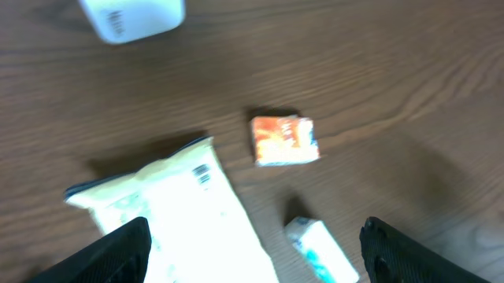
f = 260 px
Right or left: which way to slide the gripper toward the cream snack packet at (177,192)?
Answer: left
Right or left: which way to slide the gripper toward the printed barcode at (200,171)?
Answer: left
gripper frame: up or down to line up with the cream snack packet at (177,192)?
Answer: down
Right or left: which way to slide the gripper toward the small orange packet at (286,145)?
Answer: right
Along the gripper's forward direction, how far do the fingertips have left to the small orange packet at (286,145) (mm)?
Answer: 176
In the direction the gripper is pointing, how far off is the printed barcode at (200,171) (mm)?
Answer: 129
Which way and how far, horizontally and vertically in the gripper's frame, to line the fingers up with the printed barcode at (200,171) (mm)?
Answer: 49 left; 57 down
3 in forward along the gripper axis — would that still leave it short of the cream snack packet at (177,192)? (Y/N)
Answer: Y
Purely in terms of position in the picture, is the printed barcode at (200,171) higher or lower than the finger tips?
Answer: higher
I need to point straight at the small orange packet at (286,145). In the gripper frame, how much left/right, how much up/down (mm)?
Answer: 35 right; 52 down
